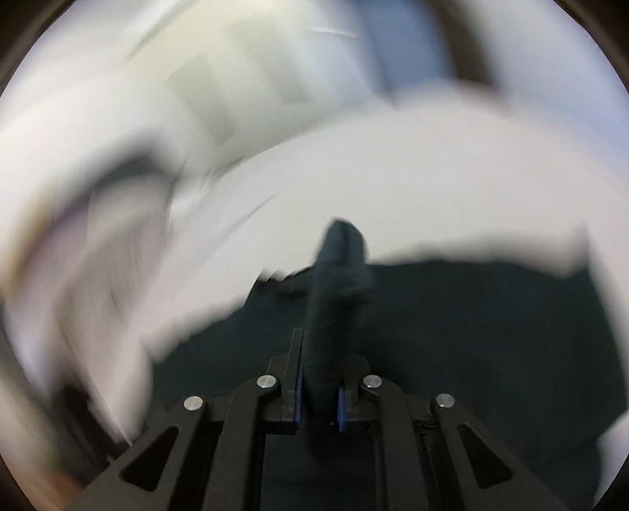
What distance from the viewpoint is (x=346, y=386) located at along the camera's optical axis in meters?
0.080

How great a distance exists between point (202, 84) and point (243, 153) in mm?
879

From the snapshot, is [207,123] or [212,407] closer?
[212,407]

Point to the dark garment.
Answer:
(471, 334)

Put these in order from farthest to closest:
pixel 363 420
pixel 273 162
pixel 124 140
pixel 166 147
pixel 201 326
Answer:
pixel 166 147 > pixel 124 140 > pixel 273 162 > pixel 201 326 > pixel 363 420

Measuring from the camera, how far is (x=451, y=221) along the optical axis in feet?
0.792

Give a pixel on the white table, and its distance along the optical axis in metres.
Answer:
(433, 177), 0.319 metres

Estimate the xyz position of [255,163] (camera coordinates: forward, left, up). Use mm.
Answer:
(1076, 287, 527)

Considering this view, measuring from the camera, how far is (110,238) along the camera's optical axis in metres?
0.550

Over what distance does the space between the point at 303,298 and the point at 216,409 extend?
168 millimetres

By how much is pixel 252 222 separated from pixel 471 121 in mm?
573

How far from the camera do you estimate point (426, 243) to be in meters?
0.237

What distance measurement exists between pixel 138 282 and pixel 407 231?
773mm

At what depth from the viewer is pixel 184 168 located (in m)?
1.838

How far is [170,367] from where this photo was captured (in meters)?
0.251

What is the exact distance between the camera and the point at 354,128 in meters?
0.774

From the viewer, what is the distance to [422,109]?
0.644m

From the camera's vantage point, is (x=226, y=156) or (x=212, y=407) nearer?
(x=212, y=407)

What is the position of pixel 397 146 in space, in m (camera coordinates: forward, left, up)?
(0.469, -0.181, 0.281)
